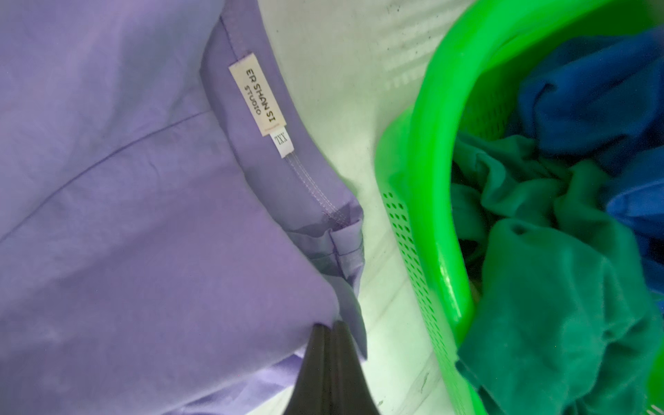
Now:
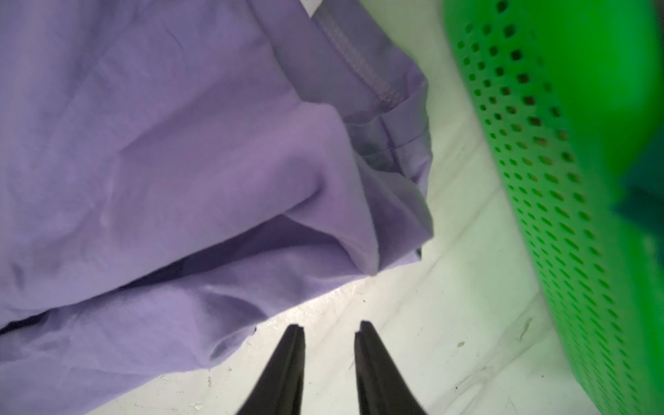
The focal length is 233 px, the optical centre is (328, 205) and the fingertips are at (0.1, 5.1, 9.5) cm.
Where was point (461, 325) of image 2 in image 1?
[381, 386]
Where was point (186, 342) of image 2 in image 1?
out of view
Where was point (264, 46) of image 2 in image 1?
[238, 174]
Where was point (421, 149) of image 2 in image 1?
[357, 258]
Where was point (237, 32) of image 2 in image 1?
[213, 162]
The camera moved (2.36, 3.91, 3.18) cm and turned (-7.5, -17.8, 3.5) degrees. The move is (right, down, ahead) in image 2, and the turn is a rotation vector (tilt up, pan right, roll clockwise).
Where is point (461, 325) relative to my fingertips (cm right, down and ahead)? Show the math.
Match in image 1: (381, 386)
Lens distortion: small, but non-square pixels can throw off triangulation
Depth by eye ≈ 17.4 cm
Right of the camera ≈ 10.0 cm
Down from the camera ≈ 8.4 cm
From the fingertips = (right, down, depth) - fingertips = (10.0, 8.4, 17.4) - (0.1, 5.1, 9.5) = (9.9, 3.3, 7.9) cm
Would the fingertips close on that exact spot? no
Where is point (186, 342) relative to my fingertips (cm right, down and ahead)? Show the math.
Match in image 1: out of view, so can't triangulate
Depth by eye ≈ 12.5 cm
Right of the camera ≈ -7.6 cm
Down from the camera ≈ 6.9 cm
From the fingertips = (right, down, depth) - fingertips = (-7.6, 6.9, 12.5) - (0.1, 5.1, 9.5) = (-7.7, 1.8, 3.0) cm
Would the fingertips close on that exact spot? no
